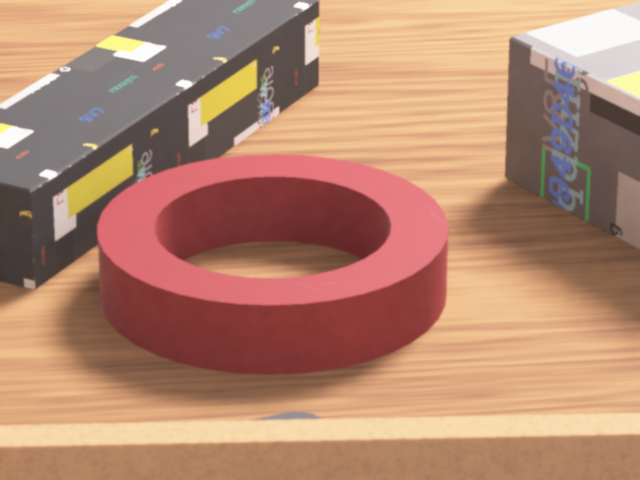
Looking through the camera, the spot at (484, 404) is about 32.3 inches away.
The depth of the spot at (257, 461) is 22.1 inches.
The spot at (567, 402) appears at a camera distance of 32.4 inches.
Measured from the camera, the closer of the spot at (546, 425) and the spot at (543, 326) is the spot at (546, 425).
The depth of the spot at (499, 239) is 36.4 inches.
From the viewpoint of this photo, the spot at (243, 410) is 32.2 inches away.
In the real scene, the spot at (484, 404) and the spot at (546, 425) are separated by 10.0 inches, point to point.
